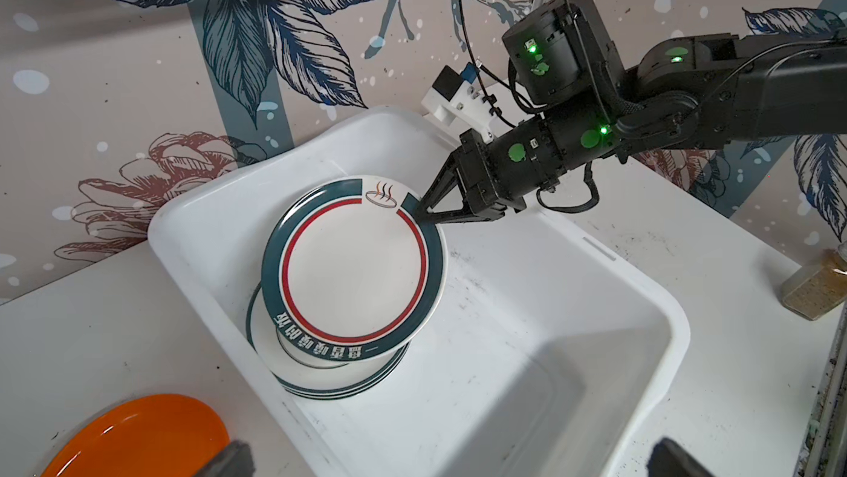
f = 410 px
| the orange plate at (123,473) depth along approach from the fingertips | 17 centimetres |
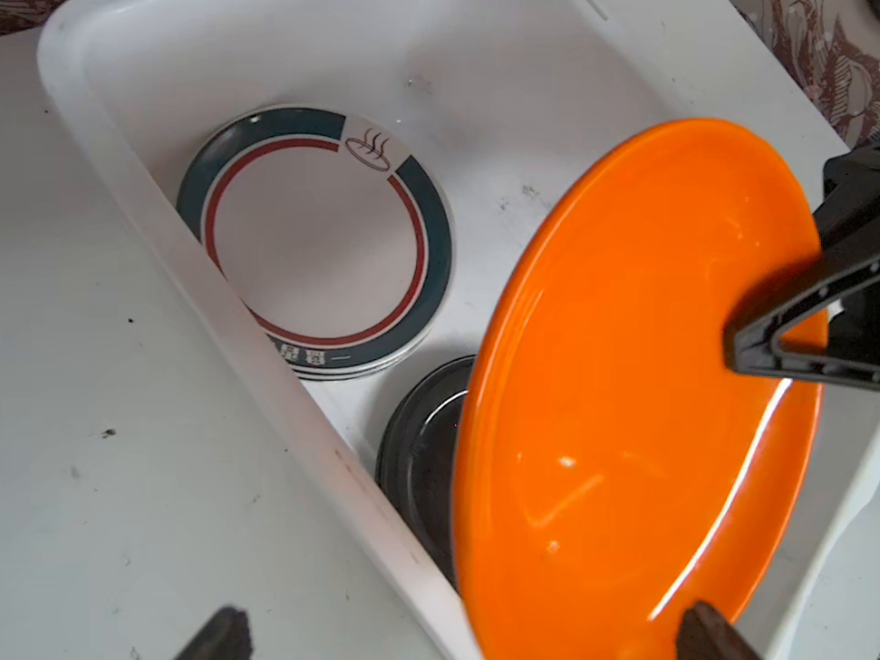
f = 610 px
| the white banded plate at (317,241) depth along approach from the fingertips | 32 centimetres |
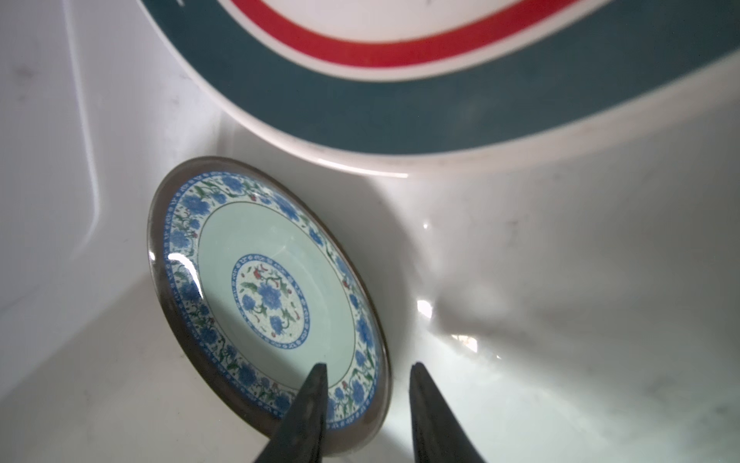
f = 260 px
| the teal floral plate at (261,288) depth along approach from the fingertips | 5 centimetres |
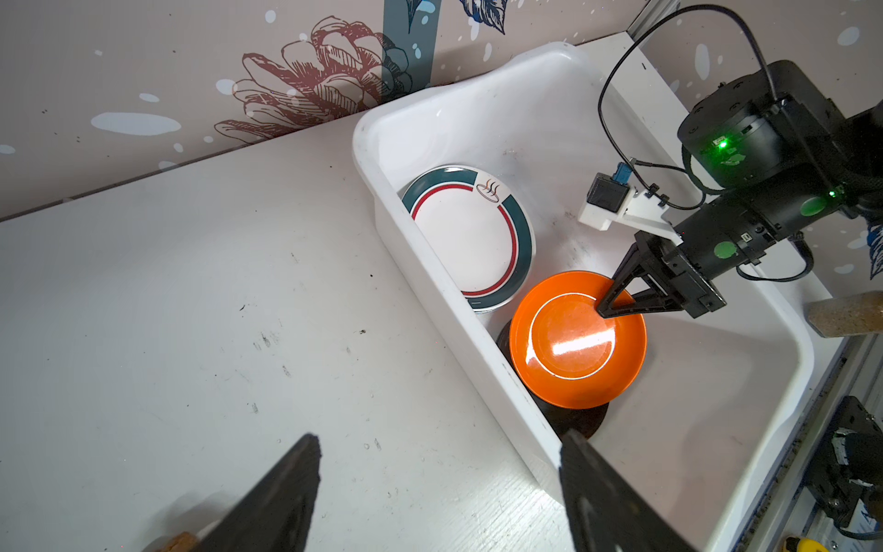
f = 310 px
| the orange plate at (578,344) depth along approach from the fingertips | 23 centimetres |
